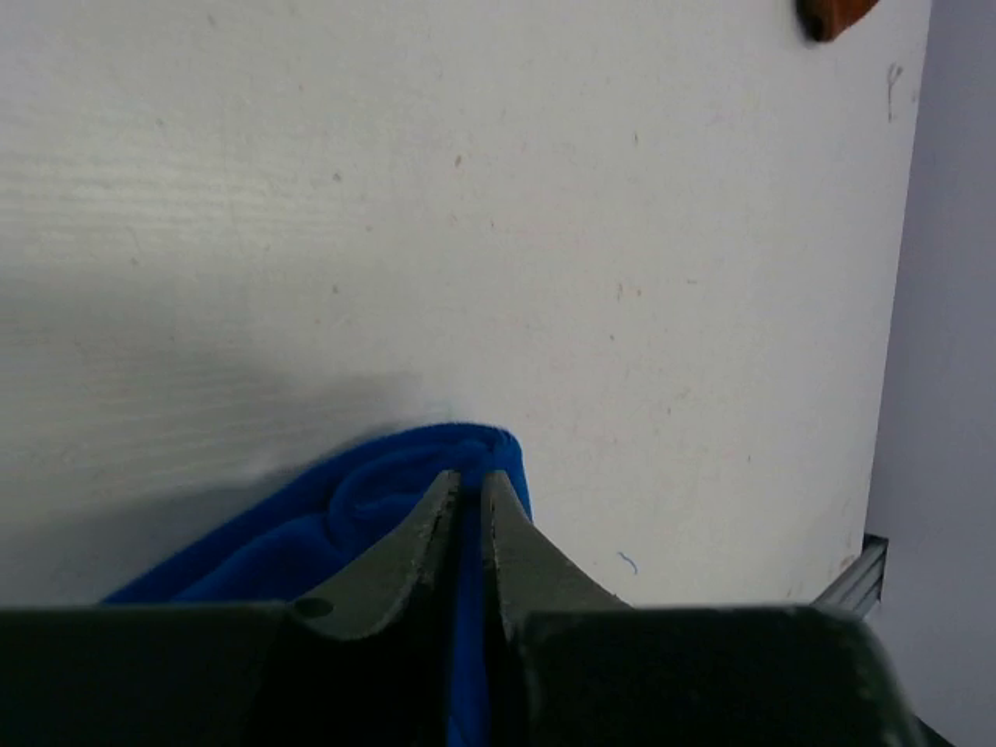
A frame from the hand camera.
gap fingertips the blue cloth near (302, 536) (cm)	4.8
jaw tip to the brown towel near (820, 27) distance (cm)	39.3
